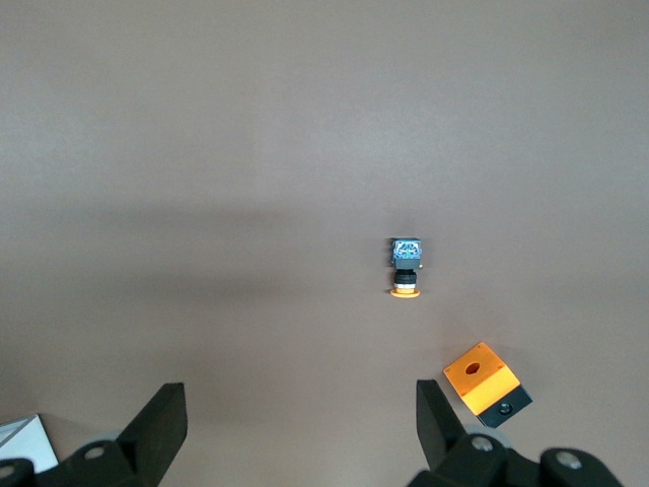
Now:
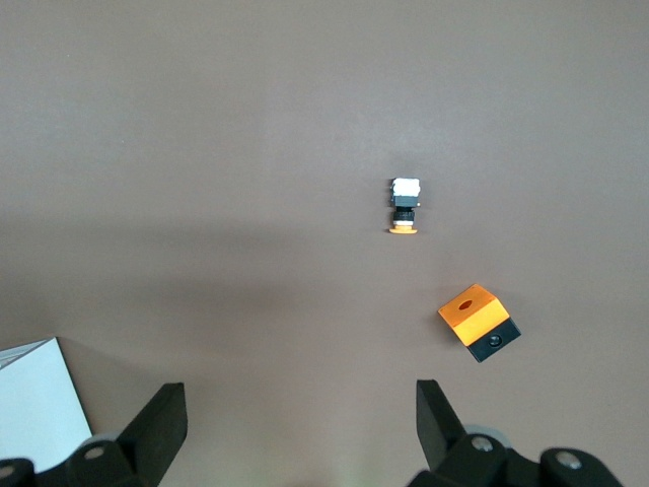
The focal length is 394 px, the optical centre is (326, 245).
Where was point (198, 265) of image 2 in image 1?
[188, 333]
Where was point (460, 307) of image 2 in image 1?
[467, 371]
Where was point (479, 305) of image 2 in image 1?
[487, 372]
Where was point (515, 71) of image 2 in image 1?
[518, 123]
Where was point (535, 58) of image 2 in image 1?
[539, 109]
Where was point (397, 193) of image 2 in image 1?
[397, 256]
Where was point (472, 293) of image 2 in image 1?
[478, 355]
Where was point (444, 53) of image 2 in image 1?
[443, 106]
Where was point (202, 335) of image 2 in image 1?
[195, 405]
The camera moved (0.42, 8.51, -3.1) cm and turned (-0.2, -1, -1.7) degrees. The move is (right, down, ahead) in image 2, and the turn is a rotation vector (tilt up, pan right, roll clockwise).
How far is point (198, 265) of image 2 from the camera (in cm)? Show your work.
Same point in image 1: (188, 333)
Lens distortion: small
Without the rotation = (188, 333) rotated by (0.2, 1, 1.7) degrees = (193, 327)
Disparity in y = 327 - 265 = 62 px
Pixels from centre = 327 - 245 = 82 px
Depth = (focal length * move down - pixels from centre * move ahead) / disparity = (394 * 8.51 - 82 * (-3.1)) / 62 = (3352.94 - (-254.2)) / 62 = 3607.14 / 62 = 58.2 cm
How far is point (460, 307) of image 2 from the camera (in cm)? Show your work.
Same point in image 1: (467, 371)
Lens distortion: small
Without the rotation = (467, 371) rotated by (0.2, 1, 1.7) degrees = (471, 375)
Disparity in y = 375 - 307 = 68 px
Pixels from centre = 375 - 245 = 130 px
Depth = (focal length * move down - pixels from centre * move ahead) / disparity = (394 * 8.51 - 130 * (-3.1)) / 68 = (3352.94 - (-403)) / 68 = 3755.94 / 68 = 55.2 cm
